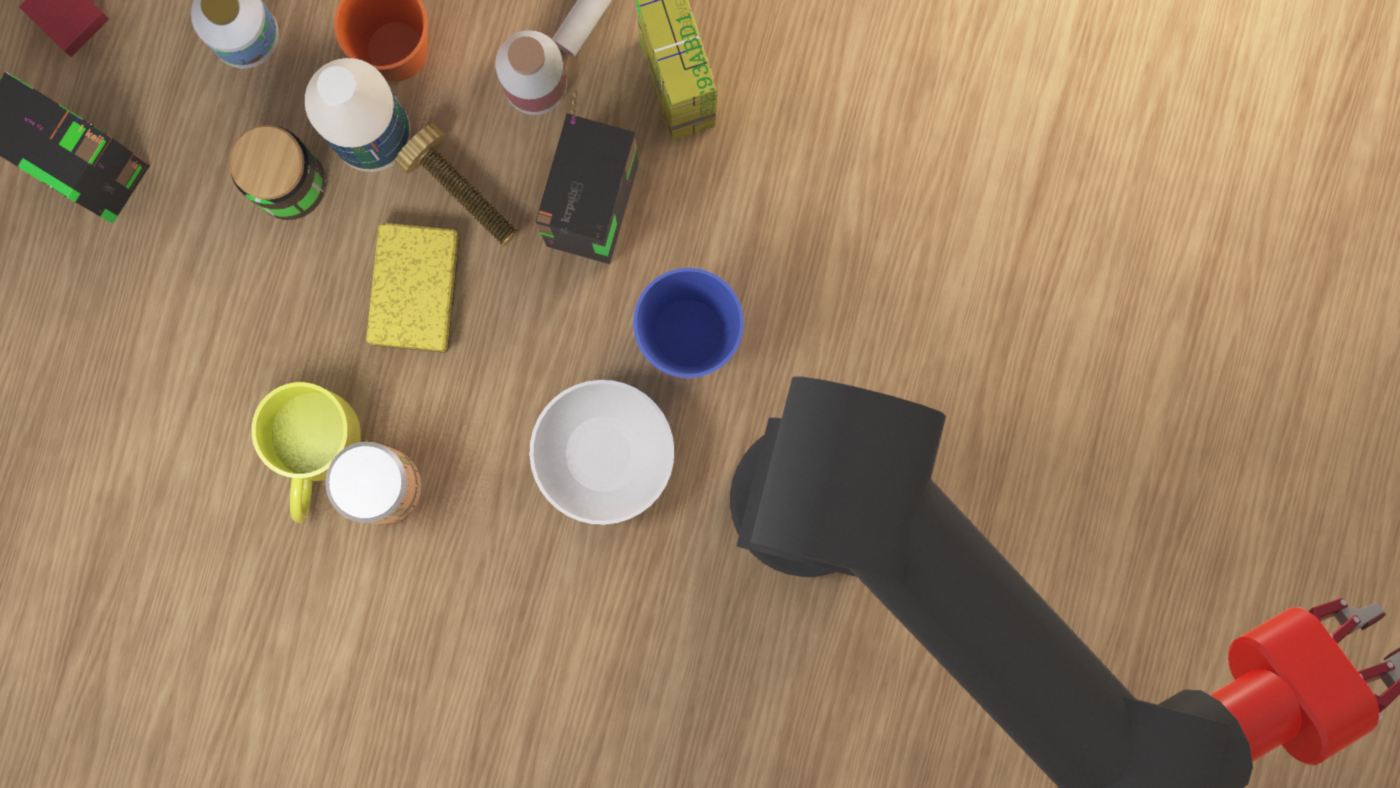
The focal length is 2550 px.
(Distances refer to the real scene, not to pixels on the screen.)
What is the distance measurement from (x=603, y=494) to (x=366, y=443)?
0.734 ft

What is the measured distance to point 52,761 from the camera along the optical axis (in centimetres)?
217.8

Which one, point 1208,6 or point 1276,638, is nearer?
point 1276,638

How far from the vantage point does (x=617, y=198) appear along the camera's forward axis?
2.065 m

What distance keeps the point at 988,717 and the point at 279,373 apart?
0.678 metres

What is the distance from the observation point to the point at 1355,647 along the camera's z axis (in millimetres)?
2190

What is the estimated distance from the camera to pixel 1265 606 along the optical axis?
7.192ft

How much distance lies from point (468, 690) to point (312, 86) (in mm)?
531

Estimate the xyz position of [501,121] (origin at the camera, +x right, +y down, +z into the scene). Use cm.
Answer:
(-17.2, -23.7, 221.6)

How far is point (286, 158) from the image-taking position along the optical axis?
2.083m

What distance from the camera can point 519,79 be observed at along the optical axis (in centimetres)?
211.2

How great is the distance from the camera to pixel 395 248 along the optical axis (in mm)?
2177

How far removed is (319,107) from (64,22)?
0.305 m

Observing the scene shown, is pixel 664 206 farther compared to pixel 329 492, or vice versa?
pixel 664 206

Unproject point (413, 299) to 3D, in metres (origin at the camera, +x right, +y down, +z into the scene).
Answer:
(-0.244, -0.081, 2.174)

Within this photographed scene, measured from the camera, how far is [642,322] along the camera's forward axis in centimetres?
213.1
